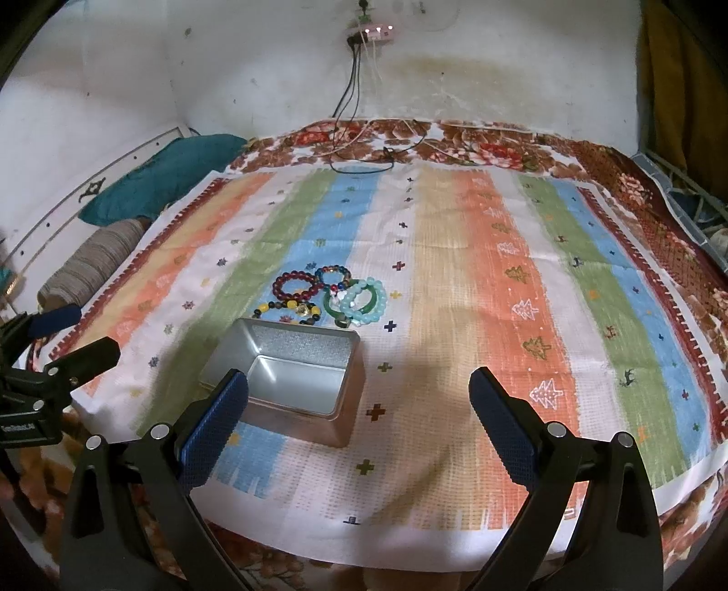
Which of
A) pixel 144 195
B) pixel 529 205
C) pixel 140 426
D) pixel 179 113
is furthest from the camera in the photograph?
pixel 179 113

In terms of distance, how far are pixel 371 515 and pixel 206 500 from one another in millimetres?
156

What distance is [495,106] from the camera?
77.5cm

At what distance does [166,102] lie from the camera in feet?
2.799

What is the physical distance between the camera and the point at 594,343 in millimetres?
280

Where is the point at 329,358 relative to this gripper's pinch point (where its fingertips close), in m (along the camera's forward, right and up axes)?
(0.166, -0.037, -0.029)

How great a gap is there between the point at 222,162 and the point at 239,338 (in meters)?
0.919

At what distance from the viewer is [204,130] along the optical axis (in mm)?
1024

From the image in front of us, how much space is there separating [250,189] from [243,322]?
598 mm

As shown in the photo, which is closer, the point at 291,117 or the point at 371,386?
the point at 371,386

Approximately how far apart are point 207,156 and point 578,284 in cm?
117.4

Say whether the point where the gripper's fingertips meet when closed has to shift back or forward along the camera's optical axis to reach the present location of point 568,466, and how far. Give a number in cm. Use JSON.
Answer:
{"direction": "back", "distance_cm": 8.2}

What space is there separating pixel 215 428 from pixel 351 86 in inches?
44.65

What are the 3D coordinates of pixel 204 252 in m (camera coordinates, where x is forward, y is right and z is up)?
(0.512, -0.329, 0.093)

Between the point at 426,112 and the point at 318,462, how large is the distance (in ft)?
3.582

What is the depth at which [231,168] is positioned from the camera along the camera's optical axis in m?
0.897

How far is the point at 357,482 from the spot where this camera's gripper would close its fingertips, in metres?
0.147

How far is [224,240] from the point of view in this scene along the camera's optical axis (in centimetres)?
54.1

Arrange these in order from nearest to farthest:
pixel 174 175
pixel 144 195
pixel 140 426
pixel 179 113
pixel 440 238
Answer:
pixel 140 426, pixel 440 238, pixel 144 195, pixel 174 175, pixel 179 113

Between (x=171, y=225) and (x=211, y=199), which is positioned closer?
(x=171, y=225)

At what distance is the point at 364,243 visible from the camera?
474mm

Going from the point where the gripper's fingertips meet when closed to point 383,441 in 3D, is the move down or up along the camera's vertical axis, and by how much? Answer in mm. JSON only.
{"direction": "down", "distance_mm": 98}

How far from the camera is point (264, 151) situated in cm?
93.4

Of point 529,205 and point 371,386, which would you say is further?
point 529,205

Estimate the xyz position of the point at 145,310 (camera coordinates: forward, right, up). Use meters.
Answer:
(0.401, -0.401, -0.025)

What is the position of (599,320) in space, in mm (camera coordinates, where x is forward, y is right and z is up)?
(305, 350, -34)

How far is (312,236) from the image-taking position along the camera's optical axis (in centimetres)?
51.0
